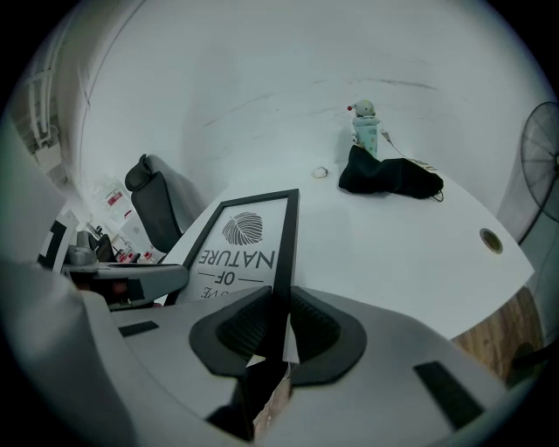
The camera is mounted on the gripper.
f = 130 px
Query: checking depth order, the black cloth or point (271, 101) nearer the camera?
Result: the black cloth
